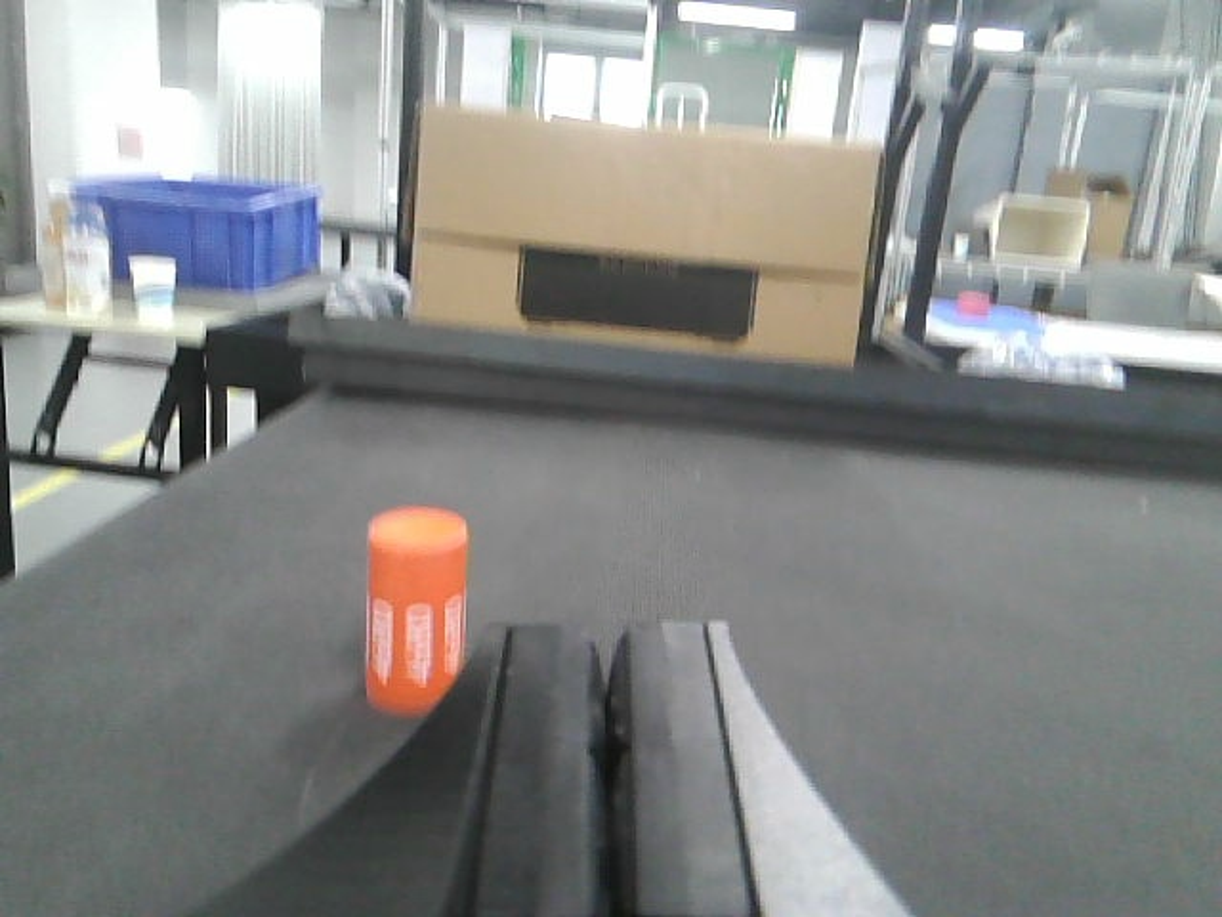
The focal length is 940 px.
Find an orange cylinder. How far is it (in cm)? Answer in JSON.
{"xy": [417, 606], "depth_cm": 40.8}
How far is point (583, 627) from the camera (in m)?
0.52
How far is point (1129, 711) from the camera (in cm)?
47.8
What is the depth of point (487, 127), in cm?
90.9
